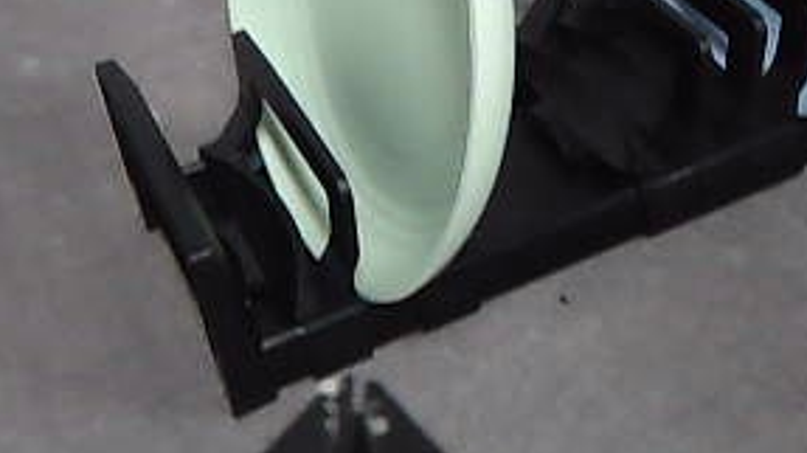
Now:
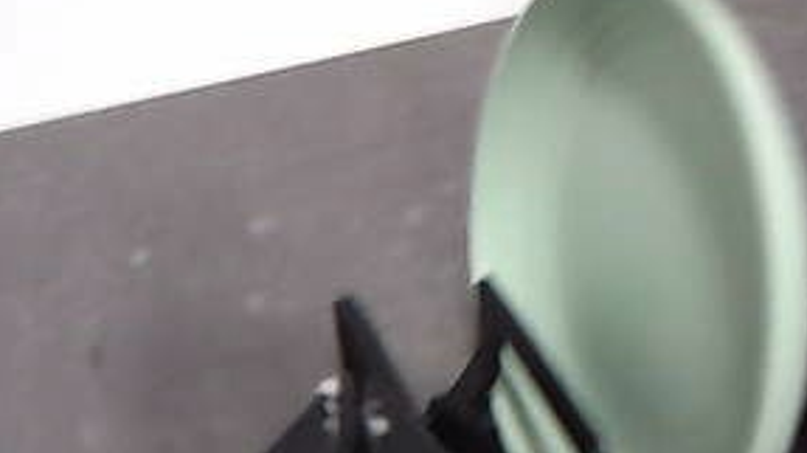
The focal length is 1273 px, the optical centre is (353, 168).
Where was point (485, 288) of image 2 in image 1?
[243, 38]
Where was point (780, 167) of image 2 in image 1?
out of view
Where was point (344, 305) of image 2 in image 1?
[108, 67]
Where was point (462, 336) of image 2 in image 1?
[232, 81]
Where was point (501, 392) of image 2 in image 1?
[265, 133]
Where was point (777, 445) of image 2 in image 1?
[486, 169]
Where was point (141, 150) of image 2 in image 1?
out of view
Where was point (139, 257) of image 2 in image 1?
out of view
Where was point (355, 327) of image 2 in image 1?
[117, 89]
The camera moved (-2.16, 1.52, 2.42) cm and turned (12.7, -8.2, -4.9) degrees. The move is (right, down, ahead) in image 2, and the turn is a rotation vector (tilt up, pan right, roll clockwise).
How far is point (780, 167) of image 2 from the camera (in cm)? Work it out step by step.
In image 1: out of view, so can't triangulate
Depth ≈ 31.8 cm
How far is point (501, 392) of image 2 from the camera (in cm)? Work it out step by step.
In image 1: (265, 133)
Lens distortion: small
Without the rotation = (265, 133) rotated by (-12.7, 8.2, 4.9) degrees = (439, 419)
Parallax in x = 439 - 501 = -62 px
Pixels from centre = 439 - 353 = 86 px
Depth = (focal length × move right - pixels from centre × move ahead) / parallax = (1273 × (-2.16) - 86 × 2.42) / (-62) = (-2749.68 - 208.12) / (-62) = -2957.8 / (-62) = 47.7 cm
